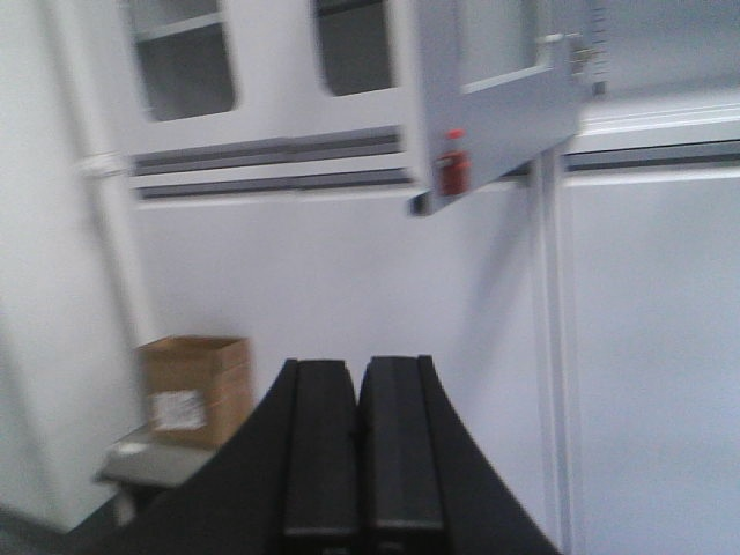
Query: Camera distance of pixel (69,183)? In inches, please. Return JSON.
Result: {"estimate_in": 54}
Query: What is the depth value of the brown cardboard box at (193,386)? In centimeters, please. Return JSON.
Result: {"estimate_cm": 121}
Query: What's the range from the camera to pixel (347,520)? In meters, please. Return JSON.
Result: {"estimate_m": 0.07}
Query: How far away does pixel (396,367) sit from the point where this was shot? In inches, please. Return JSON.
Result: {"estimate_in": 4}
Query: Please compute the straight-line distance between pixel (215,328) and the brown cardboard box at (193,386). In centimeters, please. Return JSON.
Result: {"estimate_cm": 15}
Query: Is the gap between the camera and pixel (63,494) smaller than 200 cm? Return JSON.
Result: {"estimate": true}
